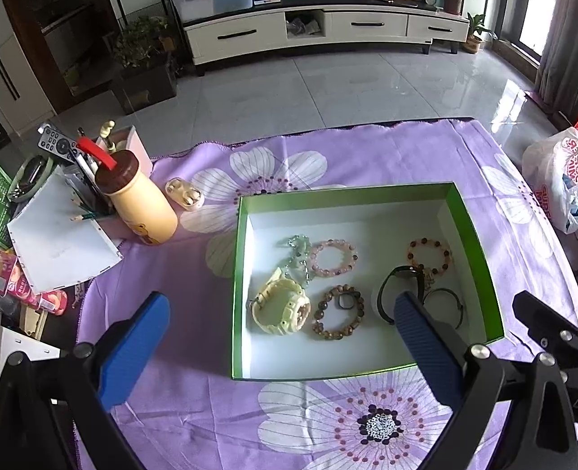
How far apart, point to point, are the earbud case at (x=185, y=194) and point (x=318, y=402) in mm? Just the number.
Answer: 343
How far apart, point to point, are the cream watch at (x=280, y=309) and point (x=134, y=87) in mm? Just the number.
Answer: 1602
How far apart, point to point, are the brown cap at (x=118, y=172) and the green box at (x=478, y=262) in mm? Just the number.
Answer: 430
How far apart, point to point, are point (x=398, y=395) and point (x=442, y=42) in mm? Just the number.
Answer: 2433
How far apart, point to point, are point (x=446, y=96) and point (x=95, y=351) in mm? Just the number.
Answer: 1748
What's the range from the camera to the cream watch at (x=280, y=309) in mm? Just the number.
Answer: 292
